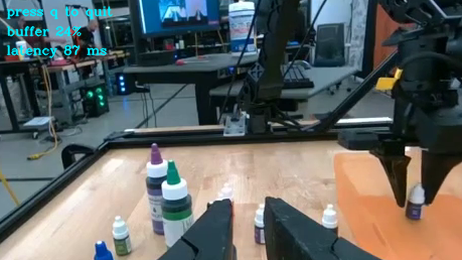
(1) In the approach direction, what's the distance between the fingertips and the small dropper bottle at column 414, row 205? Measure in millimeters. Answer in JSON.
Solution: {"estimate_mm": 272}
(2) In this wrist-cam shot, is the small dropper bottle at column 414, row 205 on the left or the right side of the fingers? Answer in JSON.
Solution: {"estimate": "right"}
